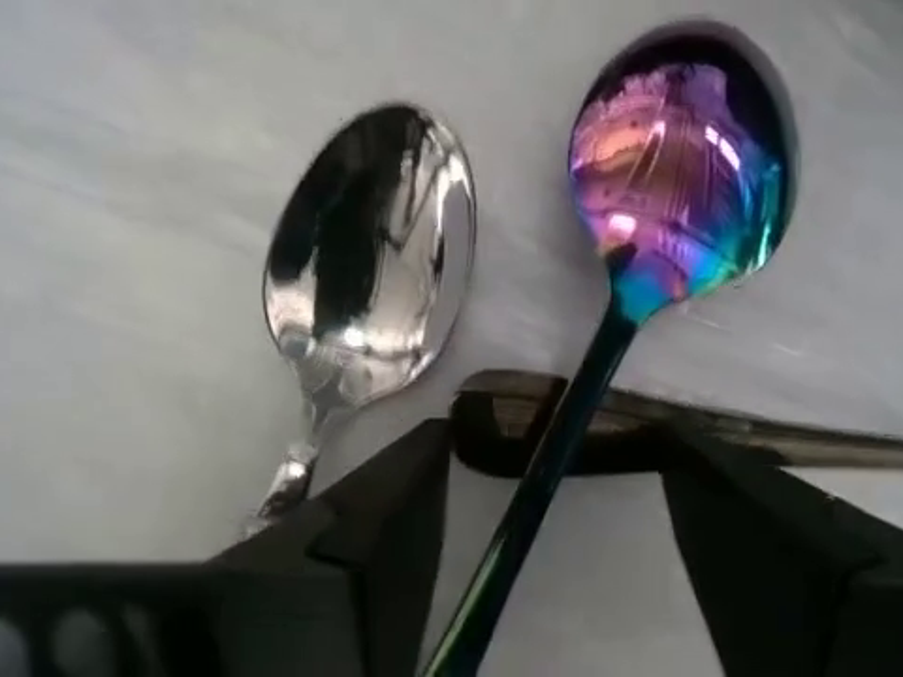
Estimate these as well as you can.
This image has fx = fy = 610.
### Quick check: is the silver spoon at [371, 234] within 2 cm of the fingertips on the gripper, as the crow flies?
No.

### Left or right: which way does the rainbow spoon at [681, 158] travel to reach the silver spoon at [371, 234] in this shot?
left

### do the fingertips undershoot the rainbow spoon at [681, 158] when the gripper goes 2 cm forward?
No.

